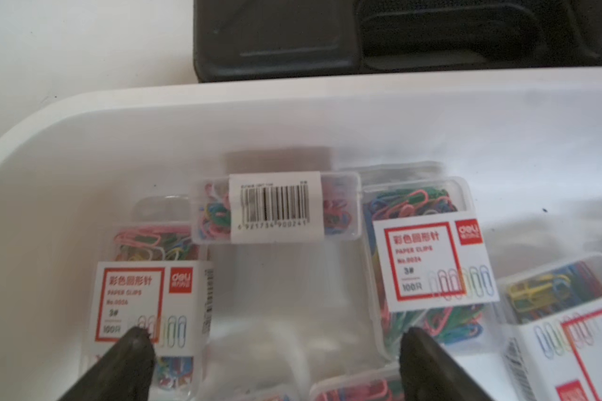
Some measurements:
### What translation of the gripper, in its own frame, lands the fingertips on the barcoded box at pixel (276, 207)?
0.0 in to the left; 0.8 in up; 1.5 in forward

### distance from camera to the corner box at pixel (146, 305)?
About 5.3 in

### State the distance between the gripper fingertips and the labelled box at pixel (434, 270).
About 3.0 in

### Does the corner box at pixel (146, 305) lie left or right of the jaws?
Left

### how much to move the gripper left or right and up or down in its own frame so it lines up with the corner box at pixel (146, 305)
2.2 in to the left; 0.9 in down

